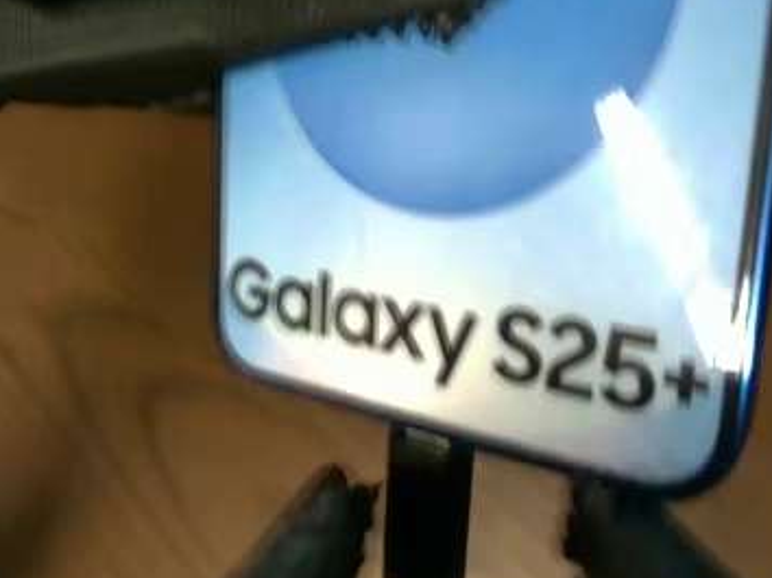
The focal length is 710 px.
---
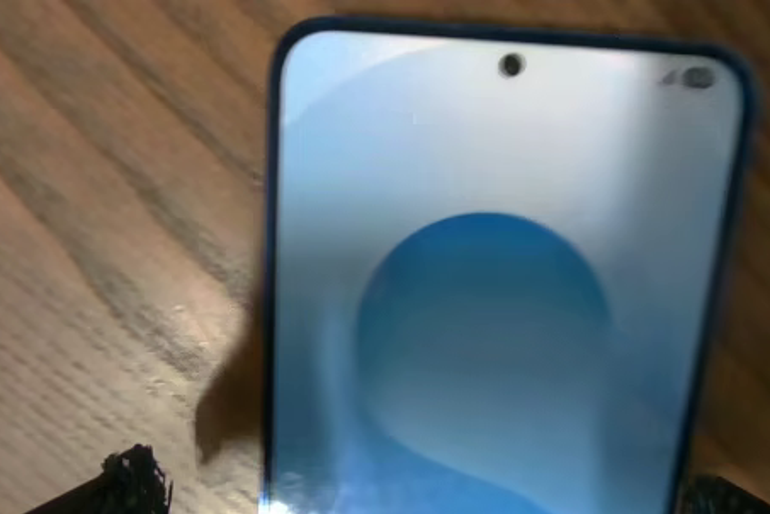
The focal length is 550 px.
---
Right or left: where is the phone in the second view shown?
right

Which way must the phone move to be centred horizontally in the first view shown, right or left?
left

